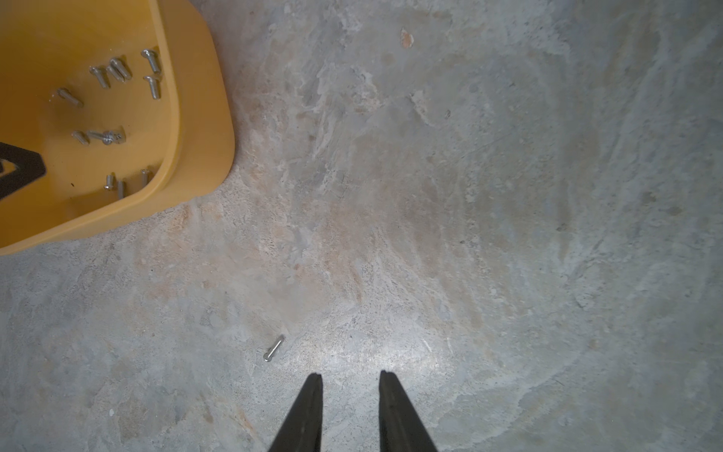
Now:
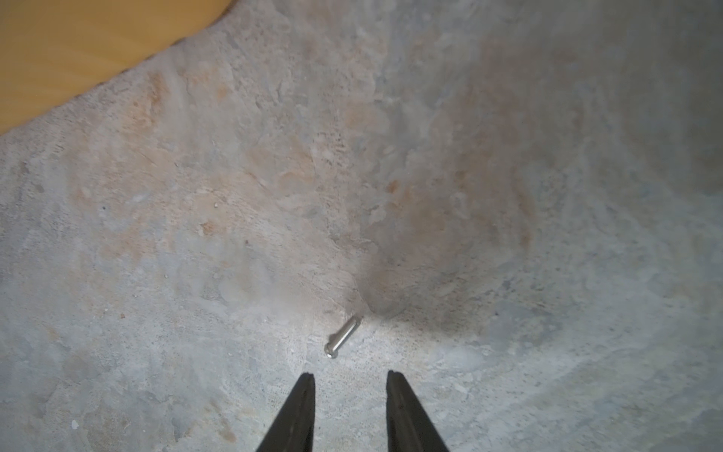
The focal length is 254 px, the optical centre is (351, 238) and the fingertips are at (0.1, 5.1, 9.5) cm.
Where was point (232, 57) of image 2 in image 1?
[223, 201]
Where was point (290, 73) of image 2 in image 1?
[249, 210]
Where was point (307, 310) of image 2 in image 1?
[256, 332]
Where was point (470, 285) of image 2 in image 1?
[337, 320]
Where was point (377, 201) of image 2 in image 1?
[290, 273]
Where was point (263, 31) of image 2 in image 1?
[237, 191]
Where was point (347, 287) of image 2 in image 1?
[277, 319]
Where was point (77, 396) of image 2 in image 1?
[116, 390]
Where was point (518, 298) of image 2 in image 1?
[360, 327]
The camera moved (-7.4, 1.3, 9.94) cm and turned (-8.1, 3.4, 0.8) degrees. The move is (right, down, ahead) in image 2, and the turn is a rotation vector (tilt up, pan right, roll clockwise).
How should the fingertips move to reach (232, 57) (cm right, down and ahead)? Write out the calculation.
In image 1: (223, 201)
Lens distortion: small
Without the rotation = (223, 201) rotated by (8.1, -3.4, -0.8) degrees = (198, 163)
Shift in y = 163 - 57 = 106 px
Pixels from centre = 163 - 238 = -75 px
Depth = (focal length * move down - pixels from centre * move ahead) / shift = (254 * 1.3 - (-75) * 9.94) / 106 = (330.2 - (-745.5)) / 106 = 1075.7 / 106 = 10.1 cm
Right of the camera ≈ -4.7 cm
Down from the camera ≈ -6.7 cm
Offset = (right, down, depth) - fingertips = (-4.7, -6.7, 10.1) - (0.1, 5.1, 9.5) = (-4.8, -11.8, 0.6) cm
Is that point where the fingertips would close? no
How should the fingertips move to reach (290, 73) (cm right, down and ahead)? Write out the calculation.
In image 1: (249, 210)
Lens distortion: small
Without the rotation = (249, 210) rotated by (8.1, -3.4, -0.8) degrees = (227, 173)
Shift in y = 173 - 73 = 100 px
Pixels from centre = 173 - 238 = -65 px
Depth = (focal length * move down - pixels from centre * move ahead) / shift = (254 * 1.3 - (-65) * 9.94) / 100 = (330.2 - (-646.1)) / 100 = 976.3 / 100 = 9.8 cm
Right of the camera ≈ -2.3 cm
Down from the camera ≈ -5.9 cm
Offset = (right, down, depth) - fingertips = (-2.3, -5.9, 9.8) - (0.1, 5.1, 9.5) = (-2.4, -11.0, 0.3) cm
Is that point where the fingertips would close? no
